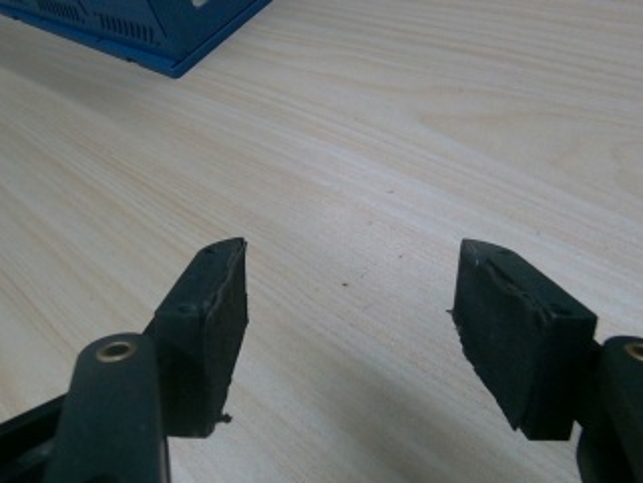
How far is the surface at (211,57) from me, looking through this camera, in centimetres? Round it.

26

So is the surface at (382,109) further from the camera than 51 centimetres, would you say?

no

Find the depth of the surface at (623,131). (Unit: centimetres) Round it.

17

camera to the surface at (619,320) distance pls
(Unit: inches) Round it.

5

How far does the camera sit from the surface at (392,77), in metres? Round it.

0.22

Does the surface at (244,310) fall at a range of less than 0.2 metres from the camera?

yes

